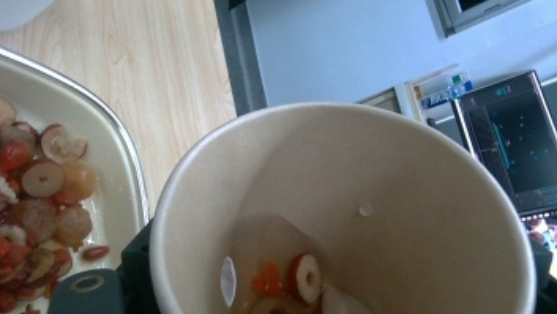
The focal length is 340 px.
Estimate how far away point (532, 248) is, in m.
0.072
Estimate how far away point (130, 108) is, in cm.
33.5
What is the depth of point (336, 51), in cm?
151.5
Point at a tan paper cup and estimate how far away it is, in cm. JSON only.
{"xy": [330, 180], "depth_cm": 11.4}
